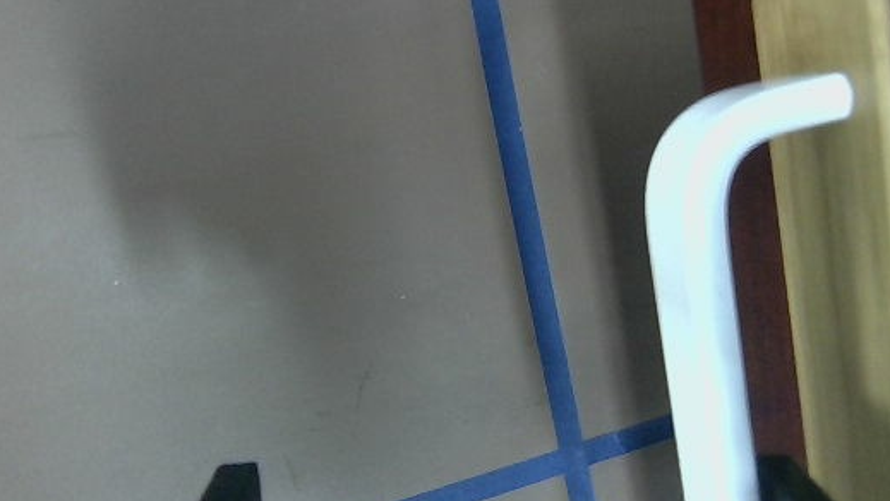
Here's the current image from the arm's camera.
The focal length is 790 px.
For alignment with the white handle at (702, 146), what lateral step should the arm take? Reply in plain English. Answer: To line the gripper up with the white handle at (702, 146), it needs to move 1.2 inches to the right.
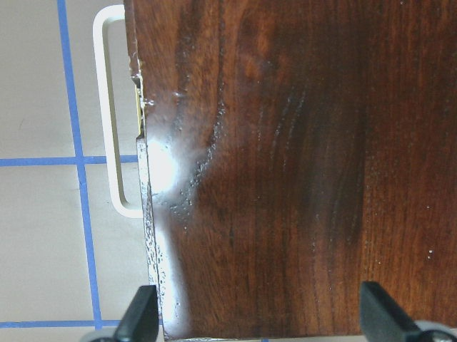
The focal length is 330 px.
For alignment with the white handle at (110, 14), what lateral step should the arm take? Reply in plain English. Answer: To line the gripper up with the white handle at (110, 14), it needs to move 4.1 inches to the left.
